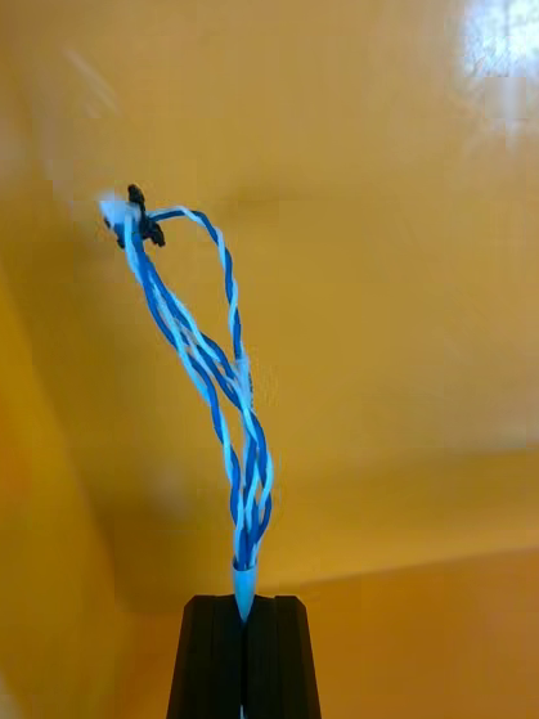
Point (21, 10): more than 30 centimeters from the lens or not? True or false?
false
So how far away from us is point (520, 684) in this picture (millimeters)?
152 millimeters
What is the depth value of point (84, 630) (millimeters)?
163 millimeters
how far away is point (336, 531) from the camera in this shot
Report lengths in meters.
0.186 meters
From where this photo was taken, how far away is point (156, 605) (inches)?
7.8 inches
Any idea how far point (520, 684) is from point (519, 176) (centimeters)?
14.9 centimeters
